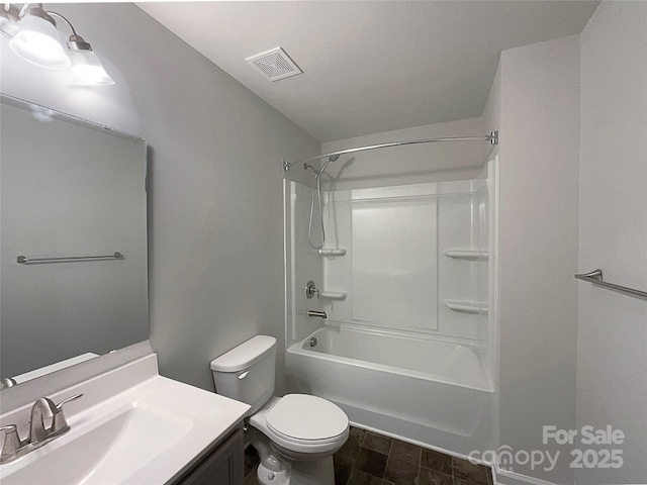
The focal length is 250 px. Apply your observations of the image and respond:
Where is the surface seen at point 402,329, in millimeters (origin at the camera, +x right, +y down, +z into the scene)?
(760, 837, 2398)

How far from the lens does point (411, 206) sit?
2354 mm

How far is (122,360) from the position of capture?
102 centimetres

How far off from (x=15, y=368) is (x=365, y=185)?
252 centimetres

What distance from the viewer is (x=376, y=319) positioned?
249 cm

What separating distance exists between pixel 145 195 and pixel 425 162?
2.23 m

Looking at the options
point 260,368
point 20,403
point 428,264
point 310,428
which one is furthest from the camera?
point 428,264

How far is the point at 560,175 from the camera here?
4.25 feet

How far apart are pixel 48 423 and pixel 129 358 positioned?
284 mm

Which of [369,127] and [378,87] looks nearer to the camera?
[378,87]

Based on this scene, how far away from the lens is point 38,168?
31.7 inches

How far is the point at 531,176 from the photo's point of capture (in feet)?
4.41

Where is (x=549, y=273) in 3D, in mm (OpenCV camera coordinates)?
(1195, 163, 1324)

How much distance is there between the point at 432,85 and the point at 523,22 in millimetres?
550

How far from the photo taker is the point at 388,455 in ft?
5.35

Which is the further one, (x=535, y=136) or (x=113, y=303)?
(x=535, y=136)

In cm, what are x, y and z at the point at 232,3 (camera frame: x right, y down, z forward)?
(-39, -102, 107)

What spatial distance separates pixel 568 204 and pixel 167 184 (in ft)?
6.60

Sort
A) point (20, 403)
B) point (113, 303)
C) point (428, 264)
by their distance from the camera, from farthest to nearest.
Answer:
point (428, 264), point (113, 303), point (20, 403)

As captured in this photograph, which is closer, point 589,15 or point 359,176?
point 589,15

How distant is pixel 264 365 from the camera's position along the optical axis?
5.06 ft

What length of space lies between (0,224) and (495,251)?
2.11m

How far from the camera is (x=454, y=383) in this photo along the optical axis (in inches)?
63.2
